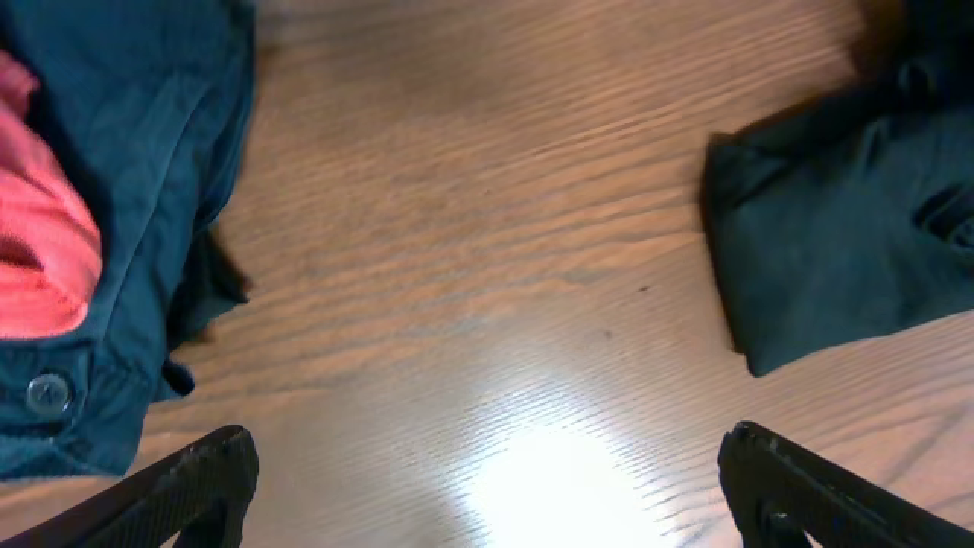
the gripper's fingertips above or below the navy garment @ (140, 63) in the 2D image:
below
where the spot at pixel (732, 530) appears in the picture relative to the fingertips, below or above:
below
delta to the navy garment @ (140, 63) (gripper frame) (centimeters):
left: 15.3 / up: 6.1 / forward: 16.1
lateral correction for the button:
left
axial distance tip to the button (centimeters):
9.1
